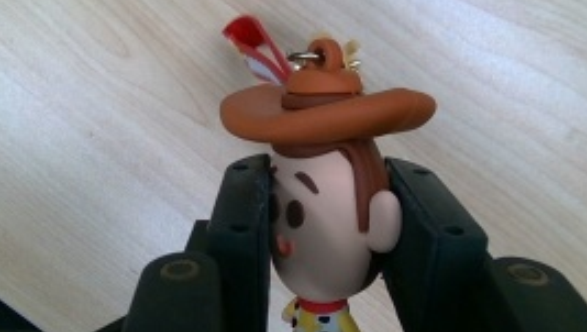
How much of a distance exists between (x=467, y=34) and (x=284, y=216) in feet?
0.567

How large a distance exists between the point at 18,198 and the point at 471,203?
0.728 feet

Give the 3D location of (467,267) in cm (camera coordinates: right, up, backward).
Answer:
(2.8, -1.6, -7.6)

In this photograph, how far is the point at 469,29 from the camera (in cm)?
22.9

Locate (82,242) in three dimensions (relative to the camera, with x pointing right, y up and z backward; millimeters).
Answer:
(-104, -38, -232)

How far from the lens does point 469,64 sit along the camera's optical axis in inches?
9.08

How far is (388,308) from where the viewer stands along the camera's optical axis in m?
0.243

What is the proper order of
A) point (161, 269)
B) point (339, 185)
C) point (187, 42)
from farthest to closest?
1. point (187, 42)
2. point (339, 185)
3. point (161, 269)

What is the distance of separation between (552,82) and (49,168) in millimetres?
246

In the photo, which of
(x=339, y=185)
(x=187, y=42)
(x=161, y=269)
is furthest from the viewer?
(x=187, y=42)

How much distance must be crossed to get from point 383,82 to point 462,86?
0.038 meters

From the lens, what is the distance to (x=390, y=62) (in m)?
0.229

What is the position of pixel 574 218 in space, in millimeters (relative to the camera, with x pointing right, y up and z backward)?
(141, -27, -240)

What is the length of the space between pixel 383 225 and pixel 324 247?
1.2cm

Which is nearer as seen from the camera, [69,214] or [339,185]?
[339,185]

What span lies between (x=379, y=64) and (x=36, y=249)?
7.47 inches

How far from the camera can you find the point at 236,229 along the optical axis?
0.260 feet

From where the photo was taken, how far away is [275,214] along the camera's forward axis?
10.0 centimetres

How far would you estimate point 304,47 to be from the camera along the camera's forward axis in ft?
0.745

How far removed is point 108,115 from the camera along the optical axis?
22.7cm

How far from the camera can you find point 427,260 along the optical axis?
0.254 ft

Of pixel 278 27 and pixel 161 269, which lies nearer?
pixel 161 269

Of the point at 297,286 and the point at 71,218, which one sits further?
the point at 71,218
